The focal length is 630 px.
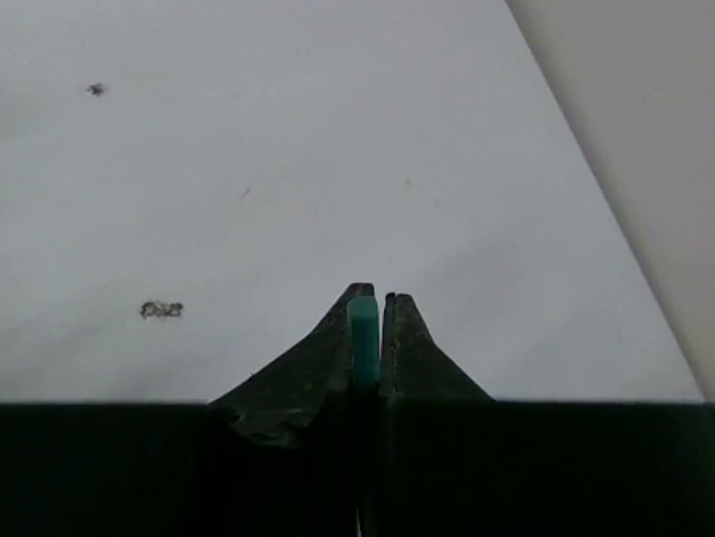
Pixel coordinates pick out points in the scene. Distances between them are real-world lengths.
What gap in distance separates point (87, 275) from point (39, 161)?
0.08 m

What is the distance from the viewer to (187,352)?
17.78 inches

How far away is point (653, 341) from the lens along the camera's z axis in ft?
2.44

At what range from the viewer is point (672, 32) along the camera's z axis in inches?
25.15

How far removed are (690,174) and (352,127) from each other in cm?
39.5

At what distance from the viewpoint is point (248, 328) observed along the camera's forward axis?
47.9 cm

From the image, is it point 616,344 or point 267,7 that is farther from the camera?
point 616,344

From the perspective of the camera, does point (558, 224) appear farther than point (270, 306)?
Yes

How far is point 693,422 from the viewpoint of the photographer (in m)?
0.03

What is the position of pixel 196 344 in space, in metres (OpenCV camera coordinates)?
(-0.112, 0.053, 0.456)

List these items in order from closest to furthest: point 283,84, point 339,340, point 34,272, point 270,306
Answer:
point 339,340 → point 34,272 → point 270,306 → point 283,84

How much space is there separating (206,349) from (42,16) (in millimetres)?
265

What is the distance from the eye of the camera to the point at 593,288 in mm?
706

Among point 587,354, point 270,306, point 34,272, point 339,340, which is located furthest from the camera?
point 587,354

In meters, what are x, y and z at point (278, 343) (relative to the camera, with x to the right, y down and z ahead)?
(-0.059, 0.056, 0.488)

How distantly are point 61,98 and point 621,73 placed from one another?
581 millimetres

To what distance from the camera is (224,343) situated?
0.47 m

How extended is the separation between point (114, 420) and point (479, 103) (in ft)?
2.27

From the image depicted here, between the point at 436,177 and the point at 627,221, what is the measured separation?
0.30m

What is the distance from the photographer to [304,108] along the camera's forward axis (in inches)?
21.87

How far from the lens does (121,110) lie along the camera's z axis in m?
0.47

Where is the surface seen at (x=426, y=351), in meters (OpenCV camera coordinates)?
(0.011, 0.013, 0.103)

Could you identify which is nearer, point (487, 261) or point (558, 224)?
point (487, 261)
